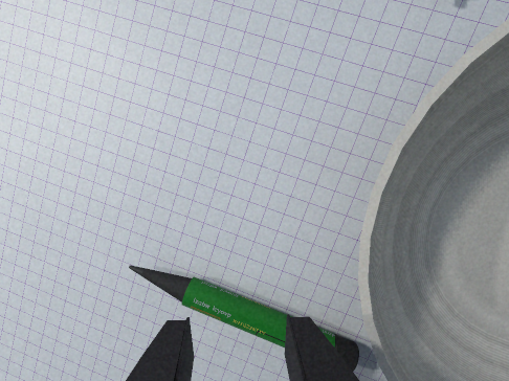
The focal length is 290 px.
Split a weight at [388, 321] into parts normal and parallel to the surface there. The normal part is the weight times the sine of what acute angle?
34 deg
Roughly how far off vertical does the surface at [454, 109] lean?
41 deg
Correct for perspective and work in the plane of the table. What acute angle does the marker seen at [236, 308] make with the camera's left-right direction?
20 deg
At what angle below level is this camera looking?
84 deg
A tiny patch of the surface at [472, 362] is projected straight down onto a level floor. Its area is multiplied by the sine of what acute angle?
53 deg
